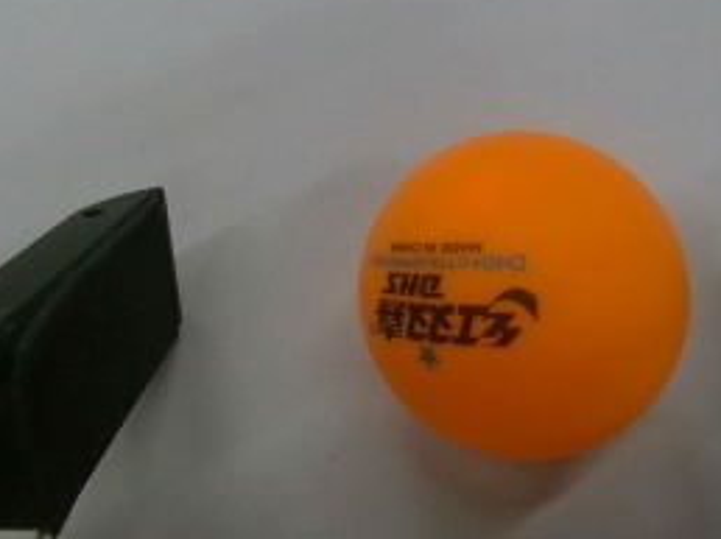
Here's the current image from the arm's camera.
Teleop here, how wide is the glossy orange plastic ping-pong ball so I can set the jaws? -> For the glossy orange plastic ping-pong ball, the width is 0.036 metres.
